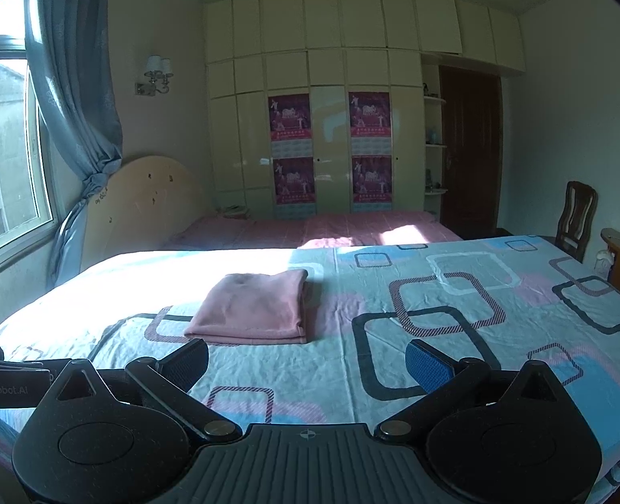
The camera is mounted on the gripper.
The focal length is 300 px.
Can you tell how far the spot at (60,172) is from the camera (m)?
About 1.006 m.
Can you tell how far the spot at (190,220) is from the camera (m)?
About 2.306 m.
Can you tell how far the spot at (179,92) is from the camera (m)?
About 2.058 m.
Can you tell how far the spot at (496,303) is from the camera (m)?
About 0.617 m.
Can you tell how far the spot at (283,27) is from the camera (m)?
About 2.323 m.
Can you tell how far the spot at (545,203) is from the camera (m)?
About 2.434 m.
